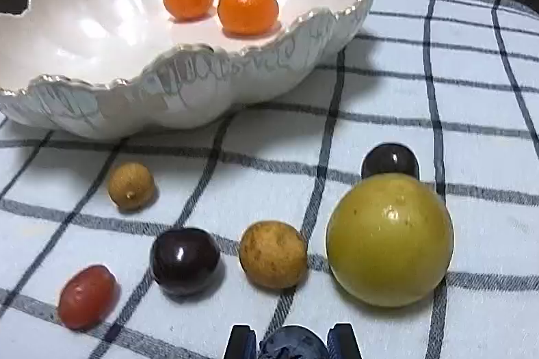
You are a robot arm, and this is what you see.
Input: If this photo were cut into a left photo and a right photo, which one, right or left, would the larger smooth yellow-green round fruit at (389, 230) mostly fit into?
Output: Right
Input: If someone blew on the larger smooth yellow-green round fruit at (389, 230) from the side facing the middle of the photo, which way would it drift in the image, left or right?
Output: Right
